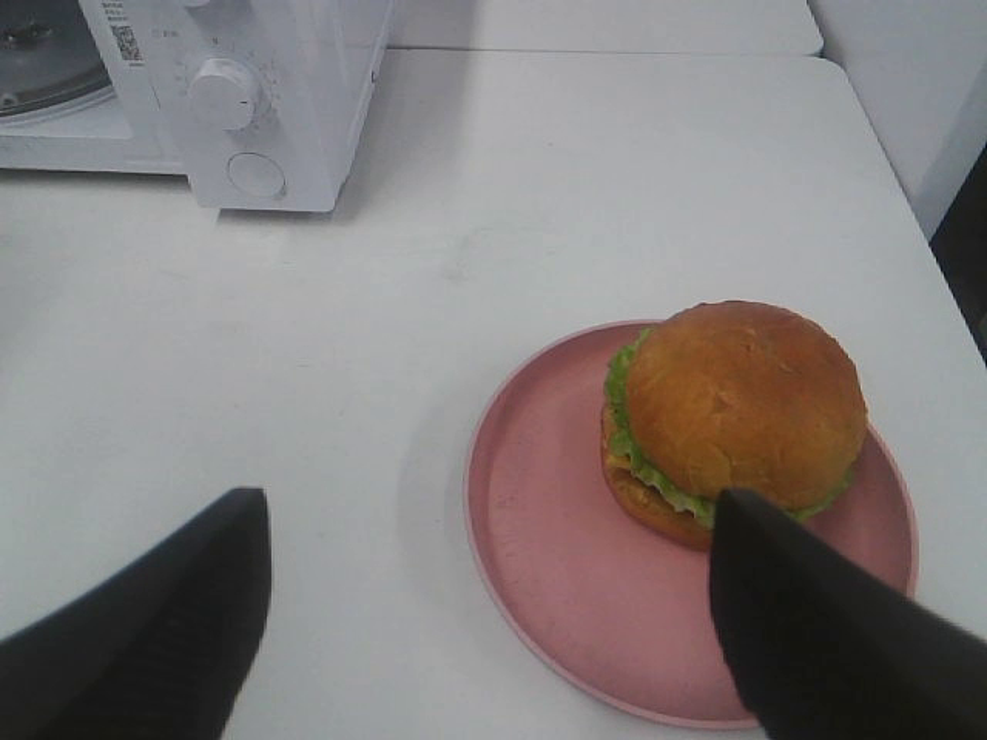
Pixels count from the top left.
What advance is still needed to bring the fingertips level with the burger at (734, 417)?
184 millimetres

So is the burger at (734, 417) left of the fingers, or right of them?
right

